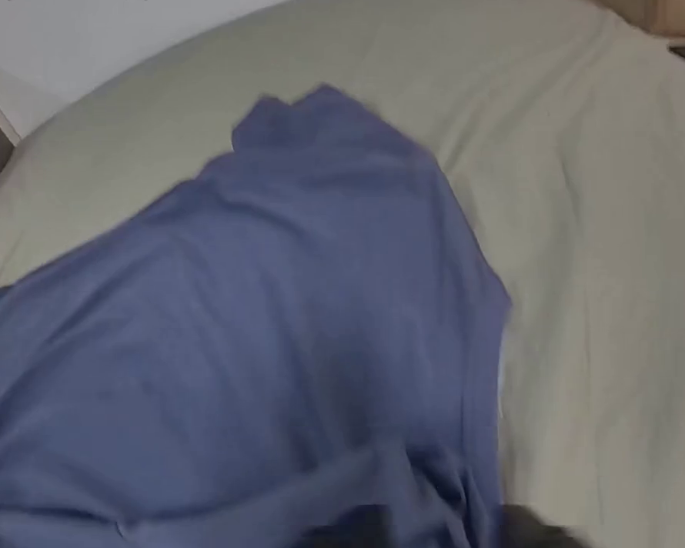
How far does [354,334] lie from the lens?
23.9 cm

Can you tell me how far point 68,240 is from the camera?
1.592ft

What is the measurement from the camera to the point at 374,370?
22.3cm

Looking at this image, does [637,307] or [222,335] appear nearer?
[637,307]

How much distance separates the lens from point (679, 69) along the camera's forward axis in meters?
0.361

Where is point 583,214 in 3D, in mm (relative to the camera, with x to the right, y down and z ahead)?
(160, -44, 265)

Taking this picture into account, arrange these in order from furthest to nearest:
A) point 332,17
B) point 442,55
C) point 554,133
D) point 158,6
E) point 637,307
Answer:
point 158,6, point 332,17, point 442,55, point 554,133, point 637,307

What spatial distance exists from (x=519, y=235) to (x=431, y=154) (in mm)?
109

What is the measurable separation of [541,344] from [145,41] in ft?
3.967

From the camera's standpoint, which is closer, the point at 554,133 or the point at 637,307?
the point at 637,307

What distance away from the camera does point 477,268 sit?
0.828 ft

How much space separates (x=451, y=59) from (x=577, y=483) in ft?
1.501

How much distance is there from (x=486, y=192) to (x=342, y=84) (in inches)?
10.54

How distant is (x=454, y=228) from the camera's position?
0.272 m

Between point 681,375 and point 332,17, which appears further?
point 332,17

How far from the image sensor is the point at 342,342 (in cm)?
23.9

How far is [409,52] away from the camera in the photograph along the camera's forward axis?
0.505 metres

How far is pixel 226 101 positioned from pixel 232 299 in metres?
0.400

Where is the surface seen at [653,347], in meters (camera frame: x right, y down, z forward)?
(0.167, 0.037, 0.193)

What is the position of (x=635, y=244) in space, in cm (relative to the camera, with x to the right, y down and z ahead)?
(18.4, -2.4, 23.7)

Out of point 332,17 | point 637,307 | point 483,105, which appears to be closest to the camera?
point 637,307

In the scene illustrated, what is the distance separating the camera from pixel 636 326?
0.204 m

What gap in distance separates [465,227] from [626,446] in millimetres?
166
